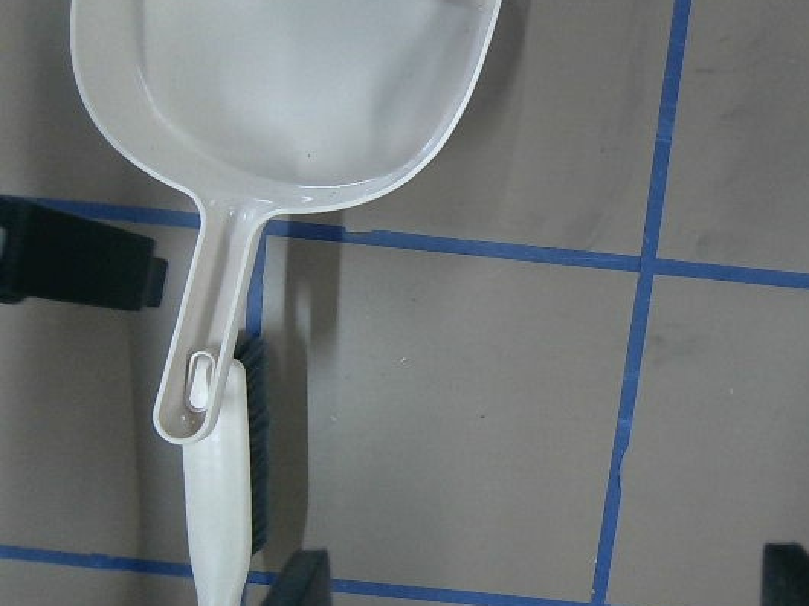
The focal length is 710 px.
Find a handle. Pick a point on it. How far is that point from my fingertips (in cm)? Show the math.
Where the fingertips would meet: at (545, 568), depth ≈ 16.0 cm
Handle: at (202, 347), depth ≈ 37.2 cm
Ahead = object depth - fingertip depth = 37.2 - 16.0 = 21.2 cm
Right of the fingertips ≈ -16.6 cm
Down from the fingertips ≈ -3.7 cm
Total distance = √(ahead² + right² + down²) = √(21.2² + (-16.6)² + (-3.7)²) = 27.2 cm
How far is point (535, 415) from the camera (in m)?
0.461
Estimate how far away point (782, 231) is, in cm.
43.9
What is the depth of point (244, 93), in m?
0.426
